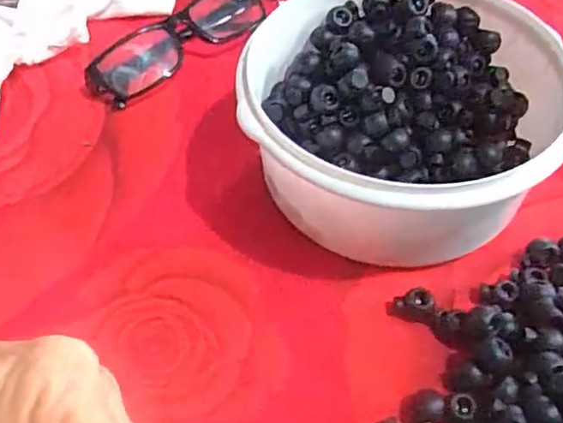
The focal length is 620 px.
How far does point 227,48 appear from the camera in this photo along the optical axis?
427mm

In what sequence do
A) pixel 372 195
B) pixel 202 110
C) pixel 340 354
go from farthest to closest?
pixel 202 110 → pixel 340 354 → pixel 372 195

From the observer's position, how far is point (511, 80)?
0.342 m

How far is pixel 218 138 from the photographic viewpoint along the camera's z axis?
1.244 feet

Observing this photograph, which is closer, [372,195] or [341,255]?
[372,195]

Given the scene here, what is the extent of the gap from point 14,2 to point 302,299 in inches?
11.31

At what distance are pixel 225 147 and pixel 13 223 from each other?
12.7 centimetres

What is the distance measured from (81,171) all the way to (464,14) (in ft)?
0.779

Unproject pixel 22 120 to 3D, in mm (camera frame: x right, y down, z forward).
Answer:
(-161, -57, 388)

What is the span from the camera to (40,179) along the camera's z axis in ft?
1.175

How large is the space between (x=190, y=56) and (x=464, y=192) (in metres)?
0.243

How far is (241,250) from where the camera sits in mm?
327

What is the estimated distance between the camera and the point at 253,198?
0.350 meters

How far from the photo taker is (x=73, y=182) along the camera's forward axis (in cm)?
36.0

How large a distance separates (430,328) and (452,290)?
0.030 meters

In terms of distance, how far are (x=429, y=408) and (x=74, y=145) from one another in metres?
0.252

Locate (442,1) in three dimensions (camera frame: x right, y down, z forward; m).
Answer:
(0.091, -0.119, 0.350)

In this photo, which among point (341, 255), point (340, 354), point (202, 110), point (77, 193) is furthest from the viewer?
point (202, 110)

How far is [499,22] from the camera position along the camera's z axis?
34.1cm

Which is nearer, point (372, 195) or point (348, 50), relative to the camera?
point (372, 195)

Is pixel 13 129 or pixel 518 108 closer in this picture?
pixel 518 108

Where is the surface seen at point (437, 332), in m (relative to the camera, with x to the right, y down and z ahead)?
(0.074, 0.058, 0.290)

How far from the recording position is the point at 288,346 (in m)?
0.293
